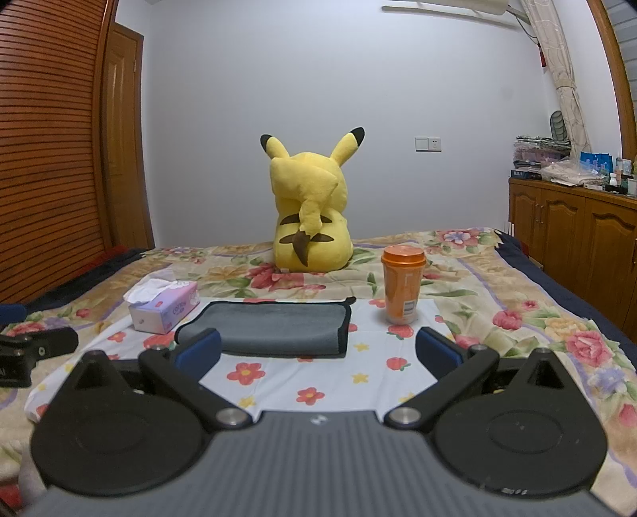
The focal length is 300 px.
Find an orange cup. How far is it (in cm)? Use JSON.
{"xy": [403, 263], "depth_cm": 47.0}
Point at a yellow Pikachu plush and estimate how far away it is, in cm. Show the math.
Location: (313, 241)
Edge pixels: (313, 153), (322, 272)
Apparent size = √((322 - 313)² + (272 - 153)²) = 119 px
Actual size ≈ 34.8 cm
Depth = focal length × actual size / apparent size = 300 × 34.8 / 119 = 87.7 cm
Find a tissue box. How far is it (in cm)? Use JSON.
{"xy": [155, 316], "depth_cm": 48.6}
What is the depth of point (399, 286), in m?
0.485
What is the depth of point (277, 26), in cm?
144.0
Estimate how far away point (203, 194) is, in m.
1.816
